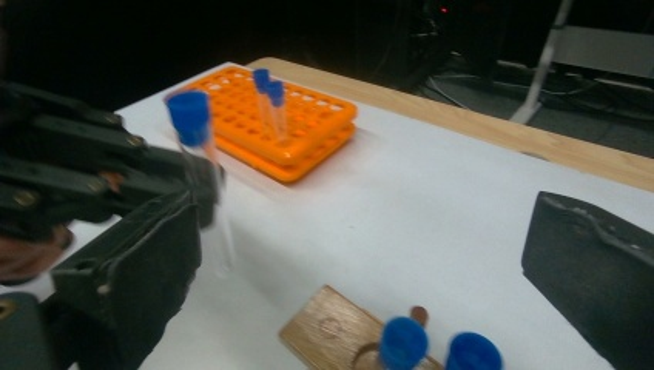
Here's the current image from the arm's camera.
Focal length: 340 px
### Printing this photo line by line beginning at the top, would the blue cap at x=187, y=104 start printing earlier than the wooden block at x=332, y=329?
yes

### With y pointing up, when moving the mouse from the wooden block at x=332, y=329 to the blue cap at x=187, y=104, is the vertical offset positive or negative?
positive

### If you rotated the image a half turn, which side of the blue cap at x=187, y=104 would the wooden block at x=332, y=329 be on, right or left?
left

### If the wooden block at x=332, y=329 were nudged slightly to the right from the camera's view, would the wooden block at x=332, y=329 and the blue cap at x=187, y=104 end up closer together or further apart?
further apart

